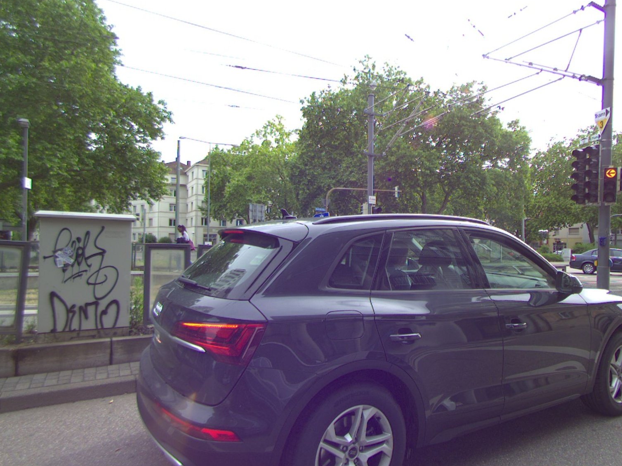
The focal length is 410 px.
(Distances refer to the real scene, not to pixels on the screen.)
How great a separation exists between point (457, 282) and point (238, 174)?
59804mm

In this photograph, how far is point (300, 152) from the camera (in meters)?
45.3

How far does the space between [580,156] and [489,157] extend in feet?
134

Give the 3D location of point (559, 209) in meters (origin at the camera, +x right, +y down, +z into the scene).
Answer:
(44.29, -3.93, 70.14)

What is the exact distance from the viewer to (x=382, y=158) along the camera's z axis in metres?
37.5

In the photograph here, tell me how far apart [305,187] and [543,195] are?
164 feet

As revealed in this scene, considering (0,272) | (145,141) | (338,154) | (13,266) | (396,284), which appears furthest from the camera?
(338,154)

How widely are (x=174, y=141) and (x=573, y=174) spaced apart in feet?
93.3

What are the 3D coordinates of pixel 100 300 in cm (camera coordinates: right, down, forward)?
(-215, 67, 429)

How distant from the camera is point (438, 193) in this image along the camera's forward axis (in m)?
51.9

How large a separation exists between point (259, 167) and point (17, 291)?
173 ft

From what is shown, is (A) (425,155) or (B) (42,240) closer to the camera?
(B) (42,240)

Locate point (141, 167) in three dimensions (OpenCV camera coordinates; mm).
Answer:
(-13229, -4956, 32706)

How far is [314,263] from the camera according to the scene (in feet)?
7.14

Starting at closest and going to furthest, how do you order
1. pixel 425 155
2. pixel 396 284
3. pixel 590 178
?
pixel 396 284 → pixel 590 178 → pixel 425 155

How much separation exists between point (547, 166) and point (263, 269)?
83.3 m

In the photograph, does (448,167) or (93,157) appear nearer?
(93,157)

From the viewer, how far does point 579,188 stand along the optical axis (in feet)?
31.7

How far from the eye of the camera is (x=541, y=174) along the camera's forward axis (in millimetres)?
72237

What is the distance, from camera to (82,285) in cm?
425

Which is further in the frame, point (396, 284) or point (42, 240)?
point (42, 240)

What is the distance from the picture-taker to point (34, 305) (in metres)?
4.02

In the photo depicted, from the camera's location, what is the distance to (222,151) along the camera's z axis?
67.1 m
